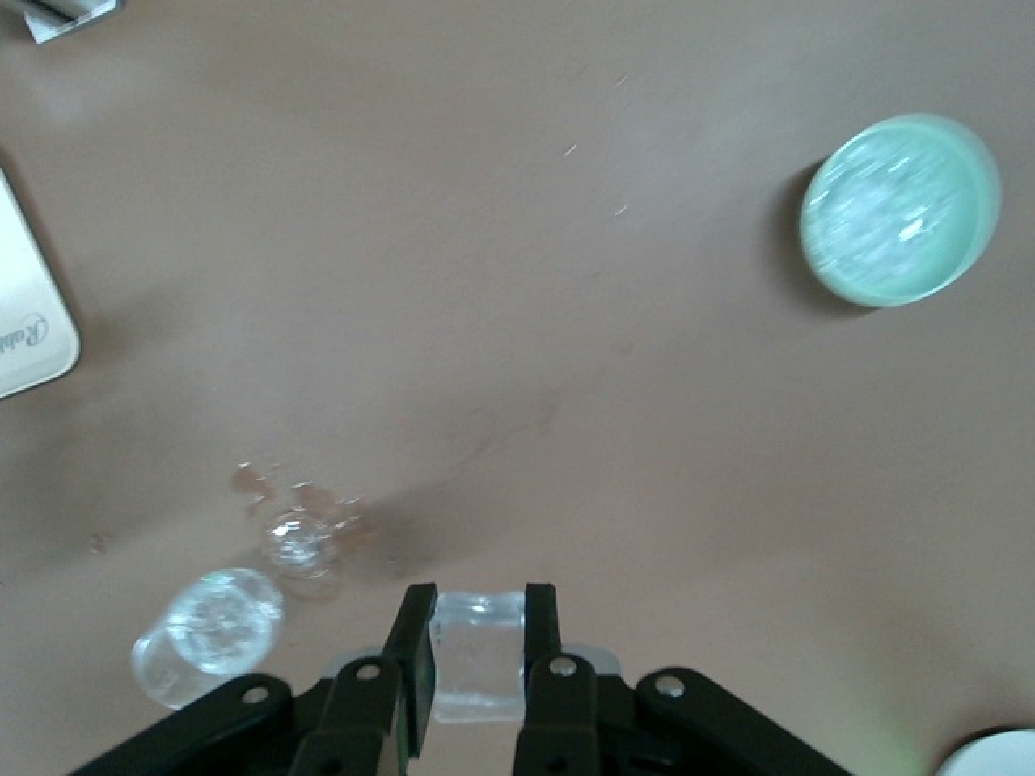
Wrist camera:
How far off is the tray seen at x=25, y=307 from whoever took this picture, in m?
Its depth is about 0.581 m.
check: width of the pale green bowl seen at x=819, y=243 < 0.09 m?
No.
